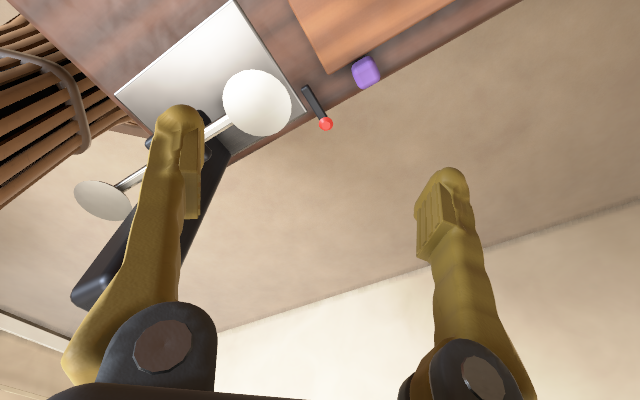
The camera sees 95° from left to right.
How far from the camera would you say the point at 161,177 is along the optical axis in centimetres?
8.7

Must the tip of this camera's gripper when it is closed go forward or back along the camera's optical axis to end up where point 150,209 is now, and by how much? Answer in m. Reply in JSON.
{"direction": "back", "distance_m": 0.056}

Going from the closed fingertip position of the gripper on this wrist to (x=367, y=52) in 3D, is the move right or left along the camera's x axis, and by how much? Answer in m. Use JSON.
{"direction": "right", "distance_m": 0.057}

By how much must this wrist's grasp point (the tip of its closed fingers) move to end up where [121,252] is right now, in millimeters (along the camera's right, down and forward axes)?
(-170, 61, 115)

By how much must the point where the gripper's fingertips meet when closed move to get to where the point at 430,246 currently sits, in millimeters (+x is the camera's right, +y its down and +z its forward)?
(43, 35, -21)

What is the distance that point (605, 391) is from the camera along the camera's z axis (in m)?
1.133

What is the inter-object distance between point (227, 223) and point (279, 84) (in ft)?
4.949

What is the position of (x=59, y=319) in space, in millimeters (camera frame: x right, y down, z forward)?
(-2107, 966, 2365)

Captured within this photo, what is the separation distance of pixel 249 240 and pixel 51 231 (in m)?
1.147

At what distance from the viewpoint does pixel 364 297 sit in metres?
1.980

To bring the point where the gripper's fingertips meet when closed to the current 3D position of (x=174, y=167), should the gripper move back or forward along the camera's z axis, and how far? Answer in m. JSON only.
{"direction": "back", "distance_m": 0.044}

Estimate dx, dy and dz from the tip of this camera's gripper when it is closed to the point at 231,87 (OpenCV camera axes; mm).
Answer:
(-75, -78, 112)

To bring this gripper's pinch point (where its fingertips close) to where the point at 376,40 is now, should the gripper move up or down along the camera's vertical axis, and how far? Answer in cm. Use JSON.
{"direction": "up", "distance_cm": 17.1}

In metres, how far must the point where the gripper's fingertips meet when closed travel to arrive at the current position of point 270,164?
1.294

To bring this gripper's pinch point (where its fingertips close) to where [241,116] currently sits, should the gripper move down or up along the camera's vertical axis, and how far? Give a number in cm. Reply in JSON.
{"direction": "up", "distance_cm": 5.9}

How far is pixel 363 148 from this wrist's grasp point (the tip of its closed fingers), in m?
1.240

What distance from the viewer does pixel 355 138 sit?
1306 millimetres

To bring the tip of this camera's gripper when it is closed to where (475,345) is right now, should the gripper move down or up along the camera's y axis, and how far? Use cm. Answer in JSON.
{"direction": "down", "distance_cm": 5.0}

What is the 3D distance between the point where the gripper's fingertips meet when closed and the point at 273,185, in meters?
1.365

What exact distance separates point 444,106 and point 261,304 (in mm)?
1808
